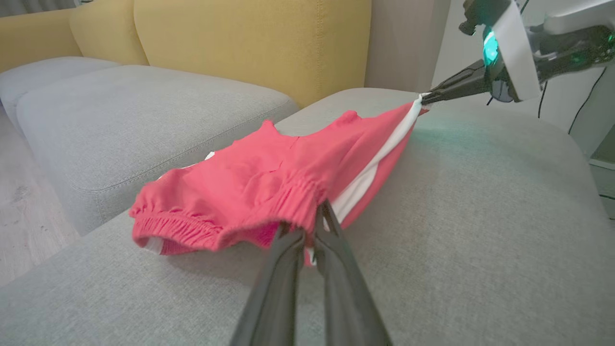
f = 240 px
- Quick one: the surface at (x=502, y=286) or the surface at (x=462, y=111), which is farther out from the camera?
A) the surface at (x=462, y=111)
B) the surface at (x=502, y=286)
- A) the surface at (x=462, y=111)
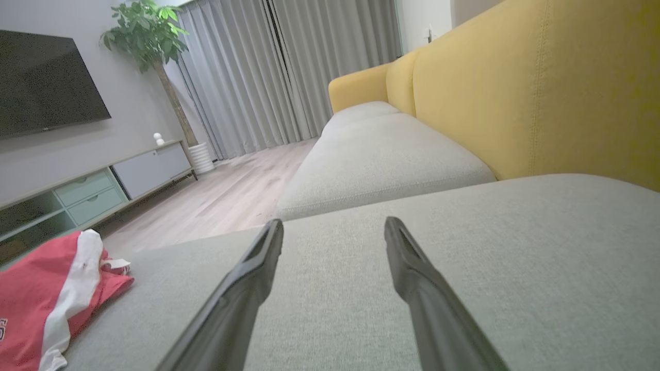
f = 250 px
- Quick one: the surface at (x=153, y=298) or the surface at (x=96, y=87), which is farther out from the camera?
A) the surface at (x=96, y=87)
B) the surface at (x=153, y=298)
- A) the surface at (x=96, y=87)
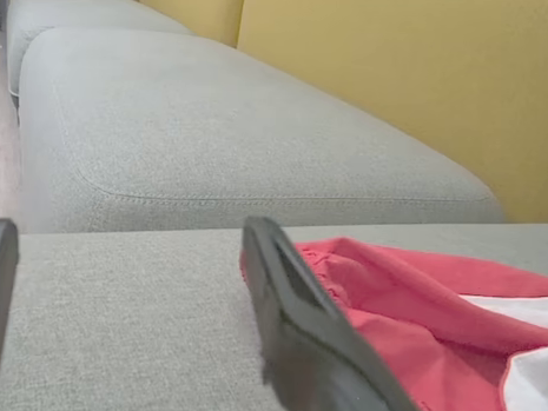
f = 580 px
- Quick one: the surface at (x=98, y=335) or the surface at (x=372, y=44), which is farther out from the camera?
A) the surface at (x=98, y=335)
B) the surface at (x=372, y=44)
- B) the surface at (x=372, y=44)
